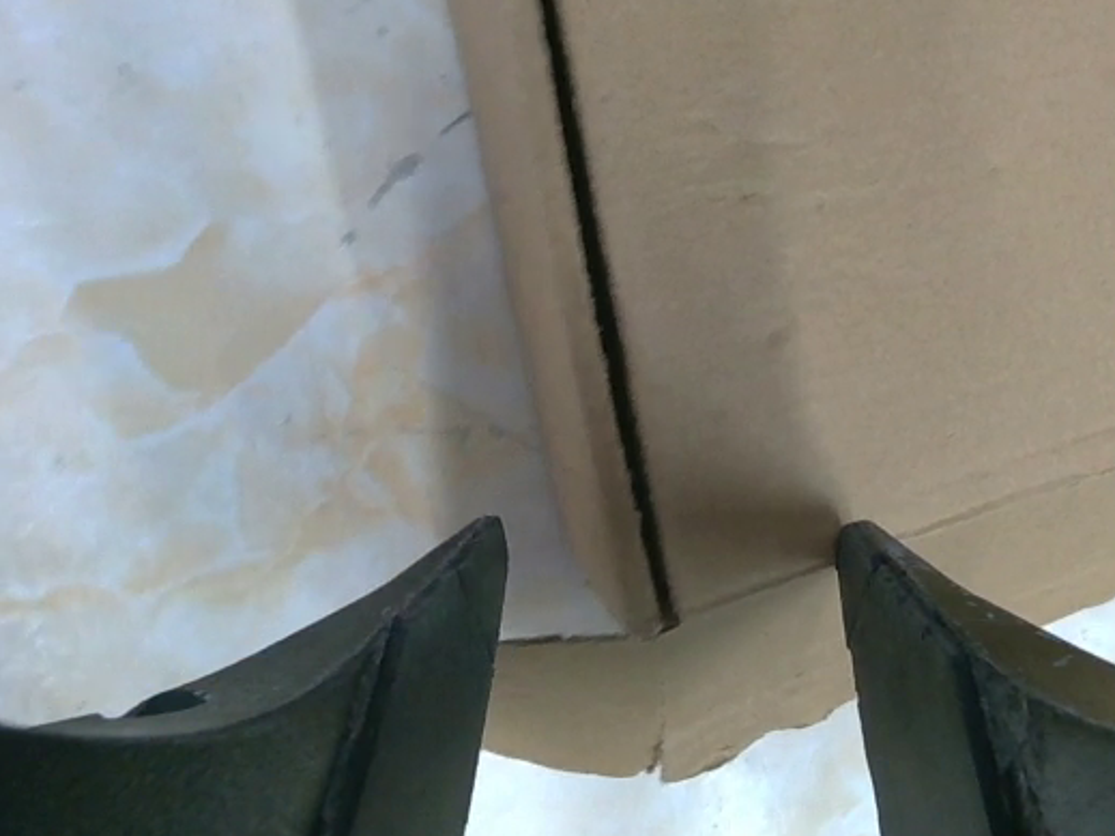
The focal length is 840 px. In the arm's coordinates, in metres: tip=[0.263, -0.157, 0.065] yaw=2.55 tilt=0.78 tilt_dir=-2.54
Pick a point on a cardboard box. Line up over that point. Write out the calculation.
Cardboard box: at (935, 228)
Spot straight below the gripper: (678, 540)
Offset right in the picture ≈ 0.054 m
Offset up in the picture ≈ 0.056 m
Picture right, in the arm's axes = (cos(yaw), sin(yaw)) = (cos(2.55), sin(2.55)) = (-0.830, 0.558)
Picture up, in the arm's axes = (-sin(yaw), cos(yaw)) = (-0.558, -0.830)
Move = offset right × picture right + offset up × picture up = 0.054 × (-0.830, 0.558) + 0.056 × (-0.558, -0.830) = (-0.076, -0.016) m
New position = tip + move = (0.263, -0.157) + (-0.076, -0.016) = (0.187, -0.173) m
Distance to move = √((-0.076)² + (-0.016)²) = 0.078 m
Lined up before moving (within 0.02 m)? 0.078 ≥ 0.02, so no
